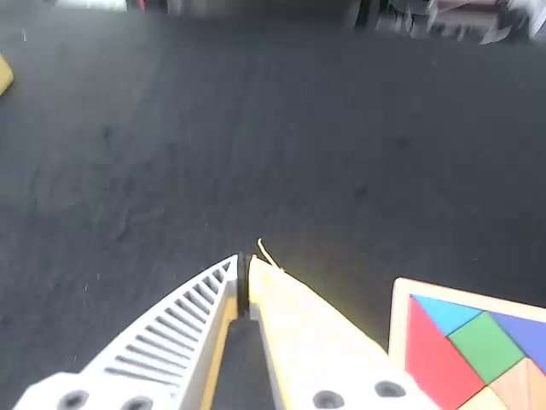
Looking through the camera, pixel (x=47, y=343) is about 11.1 inches away.
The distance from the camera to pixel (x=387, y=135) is 14.9 inches.
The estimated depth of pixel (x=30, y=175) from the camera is 14.3 inches.
